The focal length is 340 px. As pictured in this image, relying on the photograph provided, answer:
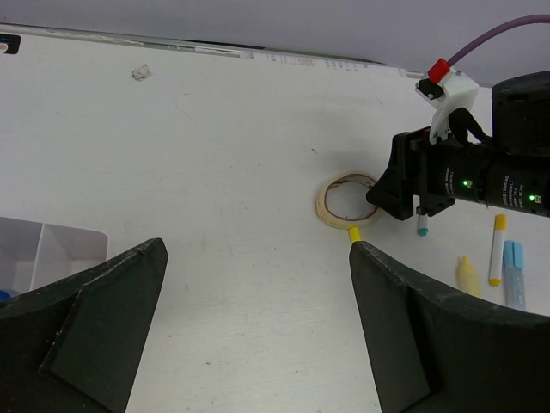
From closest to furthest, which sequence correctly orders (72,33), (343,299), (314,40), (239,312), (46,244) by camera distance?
(46,244) → (239,312) → (343,299) → (72,33) → (314,40)

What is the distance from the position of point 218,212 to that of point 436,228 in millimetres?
313

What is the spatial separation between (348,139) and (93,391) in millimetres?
482

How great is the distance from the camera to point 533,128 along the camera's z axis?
26.5 centimetres

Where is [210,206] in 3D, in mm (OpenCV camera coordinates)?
(-72, -4, 415)

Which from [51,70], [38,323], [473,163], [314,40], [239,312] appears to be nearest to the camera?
[38,323]

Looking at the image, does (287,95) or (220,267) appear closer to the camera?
(220,267)

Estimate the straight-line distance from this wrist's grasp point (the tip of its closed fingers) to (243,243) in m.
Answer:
0.258

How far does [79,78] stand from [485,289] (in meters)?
0.623

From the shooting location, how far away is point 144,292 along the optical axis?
0.127 metres

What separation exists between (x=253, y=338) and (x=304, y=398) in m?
0.081

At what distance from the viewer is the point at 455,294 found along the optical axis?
86mm

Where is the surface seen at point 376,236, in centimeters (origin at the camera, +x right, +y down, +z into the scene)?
(14.6, 3.6, 45.6)

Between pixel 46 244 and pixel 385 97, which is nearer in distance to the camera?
pixel 46 244

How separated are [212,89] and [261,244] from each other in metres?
0.244

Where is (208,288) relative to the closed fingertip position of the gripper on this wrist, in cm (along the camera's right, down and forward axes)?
(-6.1, 7.1, 22.5)

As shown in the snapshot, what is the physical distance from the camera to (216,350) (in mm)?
350

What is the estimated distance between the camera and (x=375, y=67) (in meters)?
0.607

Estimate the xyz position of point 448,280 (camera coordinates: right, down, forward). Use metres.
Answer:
(0.244, 0.097, 0.455)

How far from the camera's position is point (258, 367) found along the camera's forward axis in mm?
353

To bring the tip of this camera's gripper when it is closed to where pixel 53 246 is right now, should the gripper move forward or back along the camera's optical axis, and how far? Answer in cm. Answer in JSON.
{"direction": "forward", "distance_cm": 14.4}

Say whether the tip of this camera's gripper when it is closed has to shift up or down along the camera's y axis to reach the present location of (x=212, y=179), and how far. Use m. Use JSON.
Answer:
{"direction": "up", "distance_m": 0.055}

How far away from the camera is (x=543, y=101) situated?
9.96 inches

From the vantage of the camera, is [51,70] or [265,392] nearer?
[265,392]

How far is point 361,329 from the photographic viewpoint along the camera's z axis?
398 millimetres

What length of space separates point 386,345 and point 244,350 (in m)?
0.281

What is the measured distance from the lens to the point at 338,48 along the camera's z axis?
0.588 m
